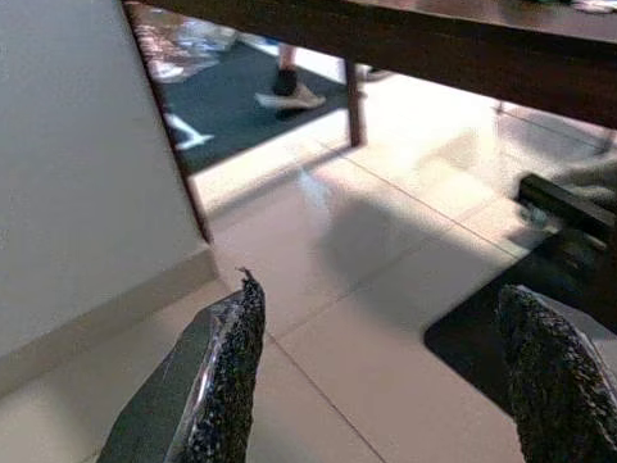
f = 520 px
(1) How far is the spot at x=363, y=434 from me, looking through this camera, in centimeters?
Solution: Depth: 91 cm.
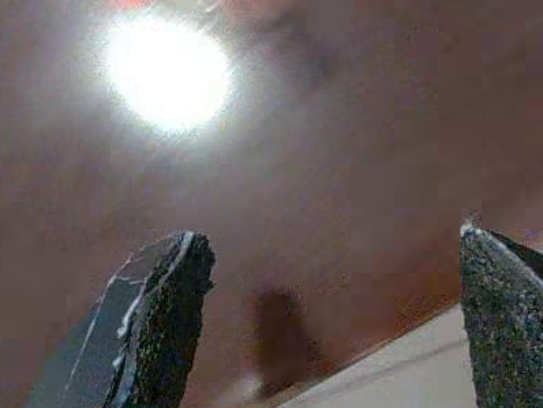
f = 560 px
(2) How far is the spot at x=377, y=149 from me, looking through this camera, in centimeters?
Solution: Depth: 14 cm.
